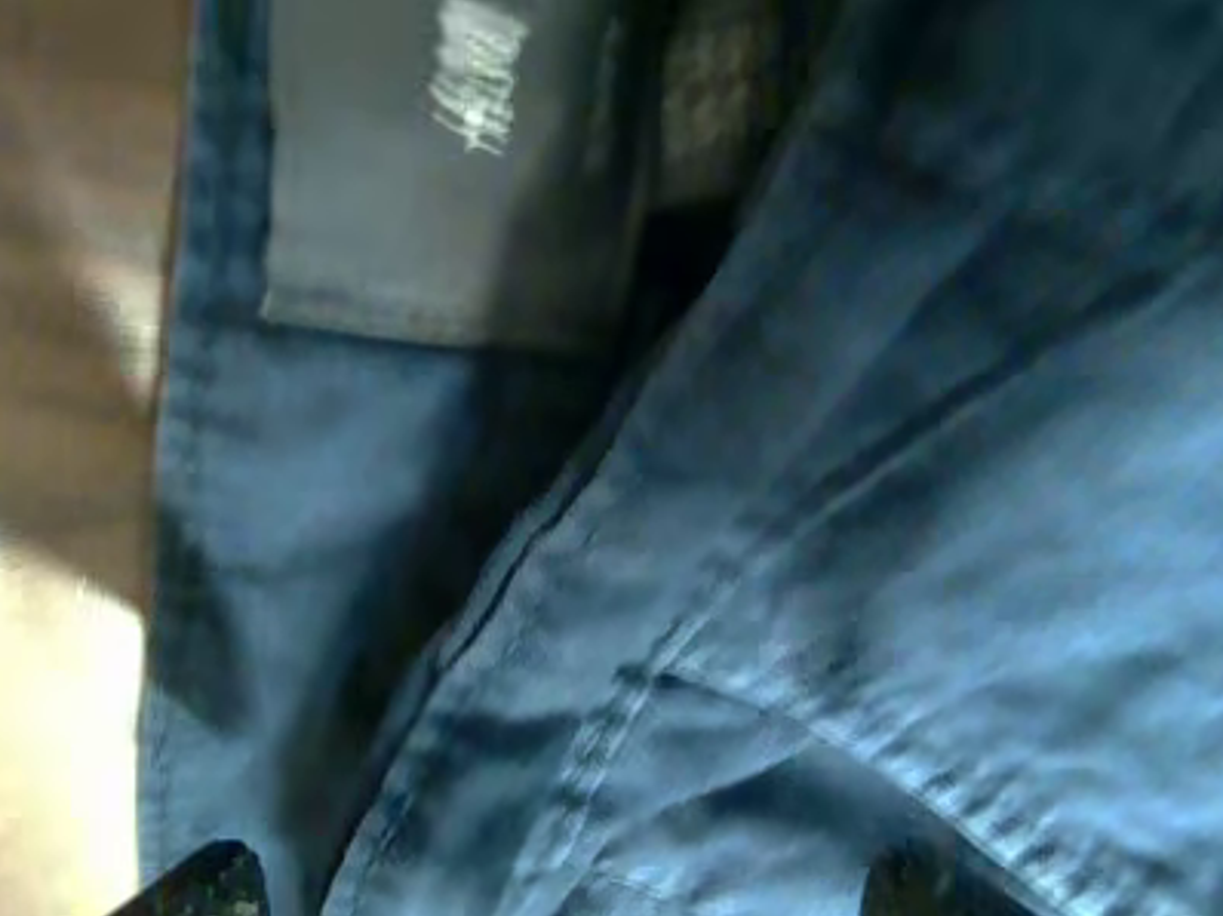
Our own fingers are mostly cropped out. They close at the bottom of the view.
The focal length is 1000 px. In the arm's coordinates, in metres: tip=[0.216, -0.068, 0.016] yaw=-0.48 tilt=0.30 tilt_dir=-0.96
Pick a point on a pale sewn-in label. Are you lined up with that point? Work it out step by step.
Pale sewn-in label: at (425, 167)
Going straight down, the gripper lands at: (544, 830)
Error right in the picture ≈ -0.005 m
Error up in the picture ≈ 0.061 m
Picture right, in the arm's axes = (cos(yaw), sin(yaw)) = (cos(-0.48), sin(-0.48)) = (0.887, -0.462)
Picture up, in the arm's axes = (-sin(yaw), cos(yaw)) = (0.462, 0.887)
Move = error right · picture right + error up · picture up = -0.005 · (0.887, -0.462) + 0.061 · (0.462, 0.887) = (0.024, 0.056) m
Goal = tip + move = (0.216, -0.068) + (0.024, 0.056) = (0.240, -0.012) m
Distance to move = √(0.024² + 0.056²) = 0.061 m
Lined up (within 0.02 m)? 0.061 ≥ 0.02, so no
